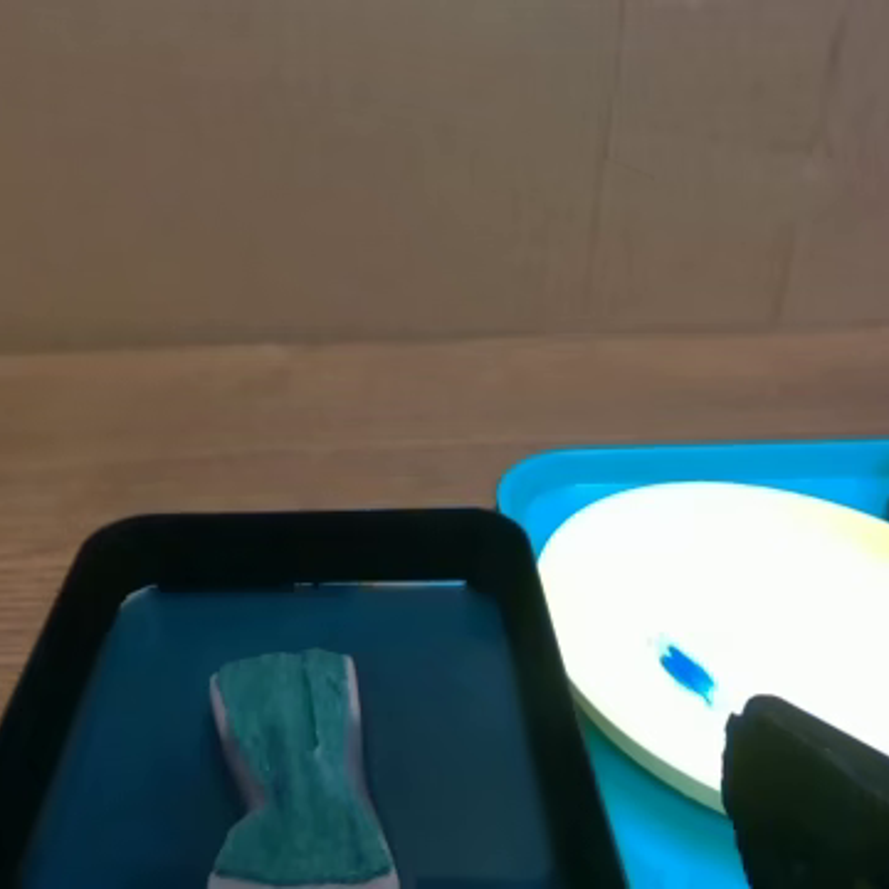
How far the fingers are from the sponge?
The sponge is 6.3 inches away.
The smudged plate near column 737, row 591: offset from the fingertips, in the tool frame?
Move 6.9 inches right, 5.5 inches down and 8.6 inches forward.
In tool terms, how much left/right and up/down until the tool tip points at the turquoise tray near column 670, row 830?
4.3 inches right and 6.1 inches down, roughly.
